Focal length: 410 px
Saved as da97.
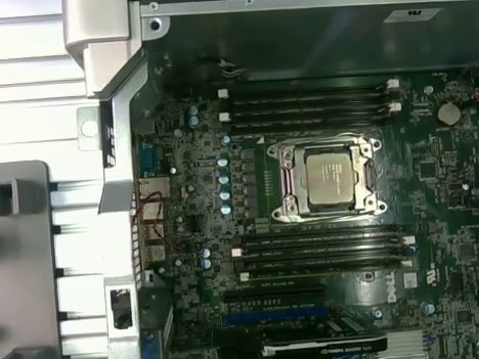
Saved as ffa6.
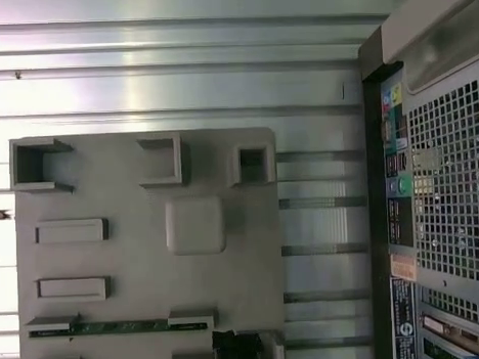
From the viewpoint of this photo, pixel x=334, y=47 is 14in away.
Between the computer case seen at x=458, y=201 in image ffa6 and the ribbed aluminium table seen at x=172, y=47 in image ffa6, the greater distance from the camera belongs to the ribbed aluminium table.
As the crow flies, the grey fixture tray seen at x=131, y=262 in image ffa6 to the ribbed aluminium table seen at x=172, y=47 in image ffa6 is 7in.
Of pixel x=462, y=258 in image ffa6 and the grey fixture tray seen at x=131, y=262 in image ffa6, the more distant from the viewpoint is the grey fixture tray seen at x=131, y=262 in image ffa6.
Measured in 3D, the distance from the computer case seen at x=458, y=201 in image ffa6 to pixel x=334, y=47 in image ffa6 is 7in.
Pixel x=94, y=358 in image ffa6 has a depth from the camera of 12in.
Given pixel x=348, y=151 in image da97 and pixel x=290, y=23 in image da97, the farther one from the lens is pixel x=348, y=151 in image da97.
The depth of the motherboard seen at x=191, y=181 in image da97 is 14in.
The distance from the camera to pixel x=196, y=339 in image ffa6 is 13in.
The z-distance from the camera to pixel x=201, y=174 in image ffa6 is 13in.
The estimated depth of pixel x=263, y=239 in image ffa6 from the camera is 13in.
